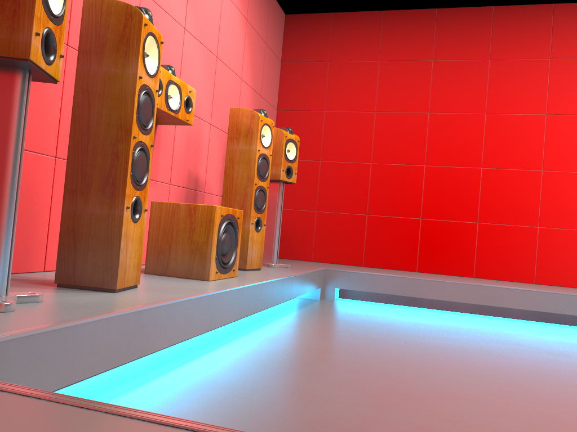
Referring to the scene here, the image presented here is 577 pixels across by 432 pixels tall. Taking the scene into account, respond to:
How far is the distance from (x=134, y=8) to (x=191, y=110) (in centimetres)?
110

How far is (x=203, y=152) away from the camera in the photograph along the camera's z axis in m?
3.56

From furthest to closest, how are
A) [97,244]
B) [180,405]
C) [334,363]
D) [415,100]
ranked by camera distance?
[415,100]
[334,363]
[97,244]
[180,405]

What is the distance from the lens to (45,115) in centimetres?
211

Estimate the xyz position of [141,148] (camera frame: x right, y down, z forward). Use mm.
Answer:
(-538, -248, 1823)

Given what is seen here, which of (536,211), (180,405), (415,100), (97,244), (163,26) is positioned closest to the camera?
(180,405)

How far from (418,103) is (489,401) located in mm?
3518

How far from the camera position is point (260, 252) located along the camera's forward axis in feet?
10.7

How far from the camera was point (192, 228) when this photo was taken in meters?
2.39

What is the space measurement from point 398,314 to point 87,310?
259 cm

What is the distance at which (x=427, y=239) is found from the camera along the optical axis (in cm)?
462

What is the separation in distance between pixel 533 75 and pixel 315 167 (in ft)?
6.97

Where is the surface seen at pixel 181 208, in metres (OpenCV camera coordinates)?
(-0.52, -0.04, 2.41)

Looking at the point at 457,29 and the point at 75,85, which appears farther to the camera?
the point at 457,29

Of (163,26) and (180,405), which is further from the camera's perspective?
(163,26)

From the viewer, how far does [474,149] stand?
4558 millimetres

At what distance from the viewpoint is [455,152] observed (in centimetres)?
460

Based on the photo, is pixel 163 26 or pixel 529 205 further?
pixel 529 205

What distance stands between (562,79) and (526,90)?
0.30 m

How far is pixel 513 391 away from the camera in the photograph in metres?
1.82

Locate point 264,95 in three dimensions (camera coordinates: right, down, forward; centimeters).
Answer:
(-23, -113, 471)

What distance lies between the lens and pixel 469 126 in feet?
15.0

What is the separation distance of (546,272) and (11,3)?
437 cm
